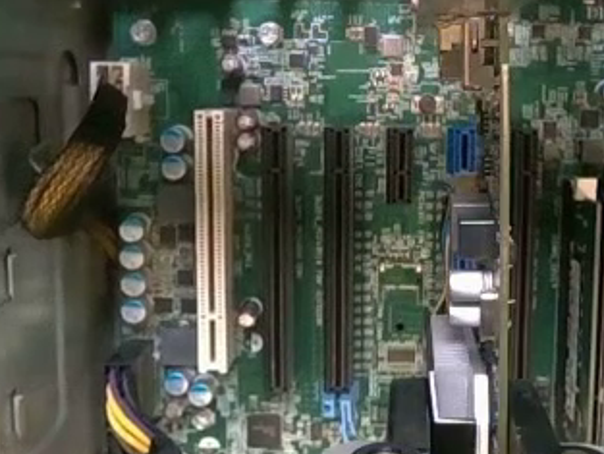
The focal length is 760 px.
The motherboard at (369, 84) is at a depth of 25 centimeters.
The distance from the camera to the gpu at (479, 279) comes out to 14 centimeters.
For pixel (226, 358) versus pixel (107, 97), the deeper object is pixel (226, 358).
